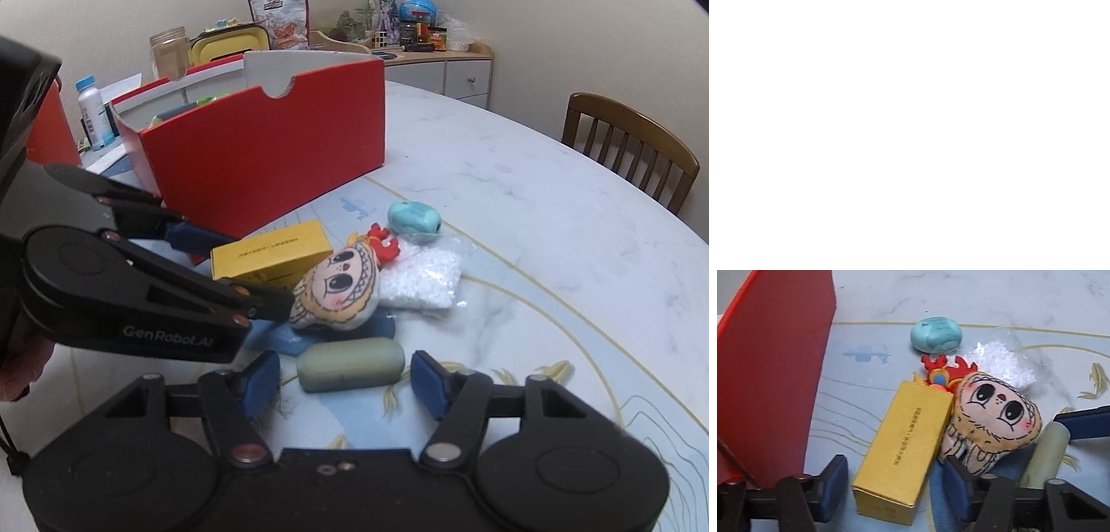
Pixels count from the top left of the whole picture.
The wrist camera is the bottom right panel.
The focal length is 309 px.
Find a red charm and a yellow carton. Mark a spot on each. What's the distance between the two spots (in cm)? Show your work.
Red charm: at (939, 370), depth ~ 19.8 cm
Yellow carton: at (898, 452), depth ~ 14.4 cm
Offset across the image ~ 5.0 cm
Depth offset = 19.8 - 14.4 = 5.4 cm
Straight-line distance = sqrt(offset across the image**2 + depth offset**2) = sqrt(5.0**2 + 5.4**2) = 7.4 cm
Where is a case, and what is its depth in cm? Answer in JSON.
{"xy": [1046, 456], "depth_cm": 15.0}
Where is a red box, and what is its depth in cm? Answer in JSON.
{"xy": [767, 377], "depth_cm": 13.1}
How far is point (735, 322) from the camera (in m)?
0.102
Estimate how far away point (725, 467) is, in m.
0.098
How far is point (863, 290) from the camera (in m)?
0.303
